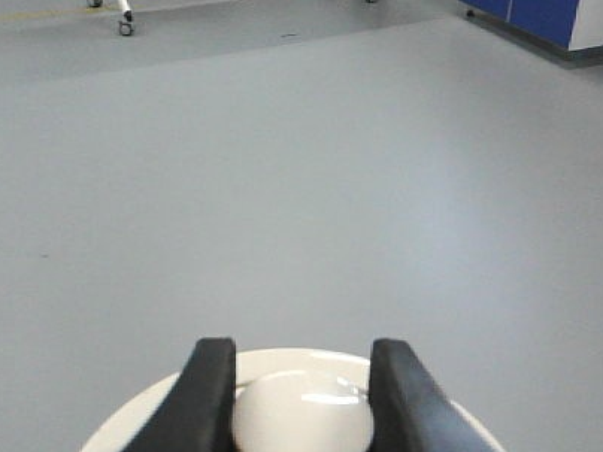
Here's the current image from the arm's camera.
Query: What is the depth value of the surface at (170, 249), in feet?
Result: 6.2 feet
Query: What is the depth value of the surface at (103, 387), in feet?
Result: 4.8 feet
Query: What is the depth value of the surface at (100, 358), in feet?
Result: 5.1 feet
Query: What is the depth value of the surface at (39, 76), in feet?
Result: 9.3 feet
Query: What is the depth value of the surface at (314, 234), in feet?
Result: 6.4 feet
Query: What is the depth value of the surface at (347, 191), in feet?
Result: 7.1 feet
